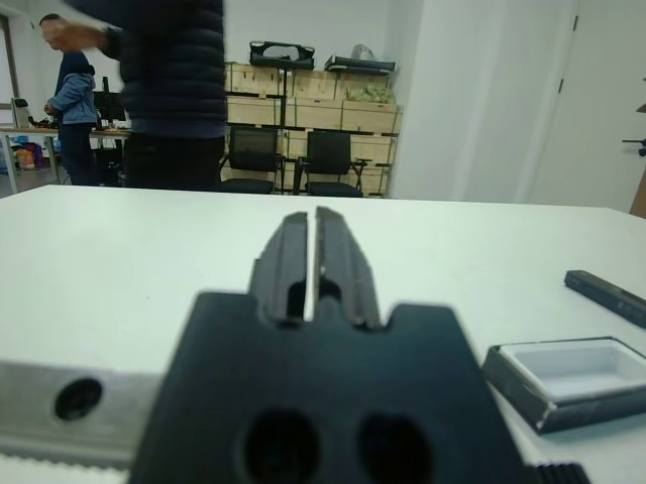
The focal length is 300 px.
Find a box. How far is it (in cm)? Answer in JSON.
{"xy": [570, 383], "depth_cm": 19.7}
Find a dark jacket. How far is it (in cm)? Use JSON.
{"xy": [165, 98], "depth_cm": 88.2}
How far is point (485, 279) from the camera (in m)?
0.37
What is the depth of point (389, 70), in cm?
317.4
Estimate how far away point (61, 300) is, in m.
0.29
